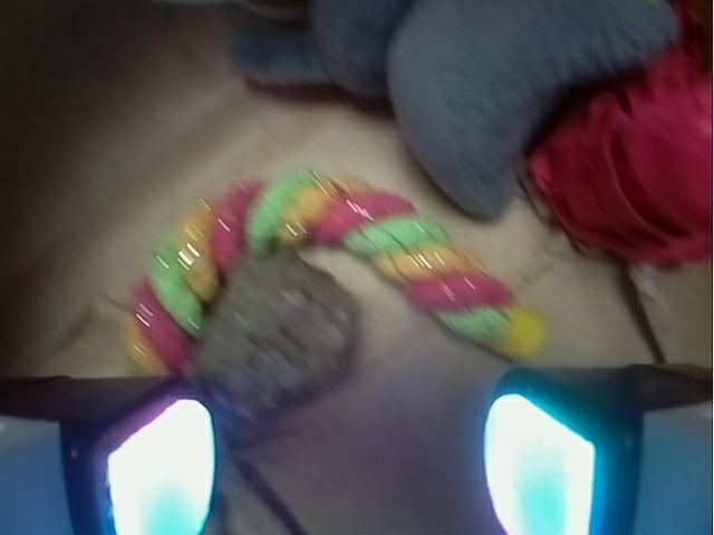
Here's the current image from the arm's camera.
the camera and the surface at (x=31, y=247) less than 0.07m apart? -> no
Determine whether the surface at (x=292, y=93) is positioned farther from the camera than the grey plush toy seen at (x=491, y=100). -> yes
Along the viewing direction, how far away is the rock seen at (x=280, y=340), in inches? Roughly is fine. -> 3in
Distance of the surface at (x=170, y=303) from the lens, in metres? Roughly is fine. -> 0.08m
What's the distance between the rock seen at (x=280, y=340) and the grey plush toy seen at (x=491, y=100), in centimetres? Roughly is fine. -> 6cm
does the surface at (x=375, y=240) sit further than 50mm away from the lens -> yes
